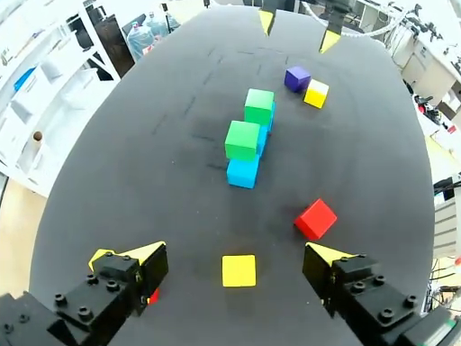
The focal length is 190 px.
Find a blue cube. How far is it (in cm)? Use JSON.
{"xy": [240, 172], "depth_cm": 19.7}
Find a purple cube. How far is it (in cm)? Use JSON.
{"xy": [296, 79], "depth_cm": 26.2}
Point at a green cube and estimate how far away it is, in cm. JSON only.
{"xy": [240, 144], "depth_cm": 17.8}
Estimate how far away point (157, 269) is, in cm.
8.9
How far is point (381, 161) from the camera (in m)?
0.228
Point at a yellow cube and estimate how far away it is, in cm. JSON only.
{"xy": [239, 268], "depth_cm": 16.1}
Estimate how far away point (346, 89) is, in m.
0.291
